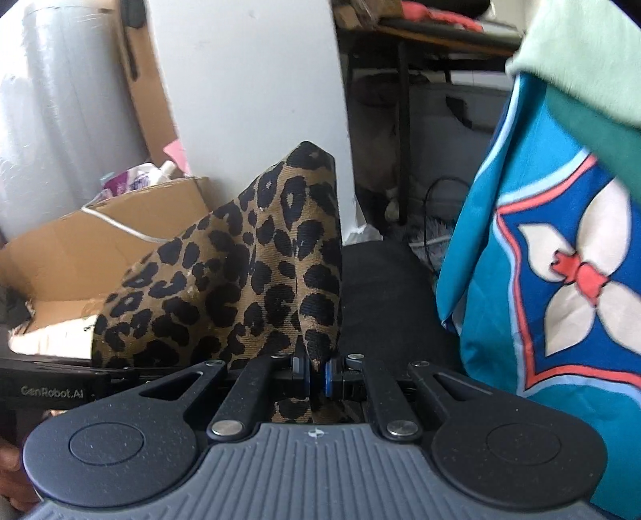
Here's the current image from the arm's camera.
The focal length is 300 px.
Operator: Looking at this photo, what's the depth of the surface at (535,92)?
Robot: about 13.0 cm
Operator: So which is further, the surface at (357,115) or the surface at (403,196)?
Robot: the surface at (357,115)
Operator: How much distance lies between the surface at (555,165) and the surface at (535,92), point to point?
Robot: about 5.3 cm
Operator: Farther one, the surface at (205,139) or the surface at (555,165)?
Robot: the surface at (205,139)
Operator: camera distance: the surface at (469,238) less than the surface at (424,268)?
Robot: yes
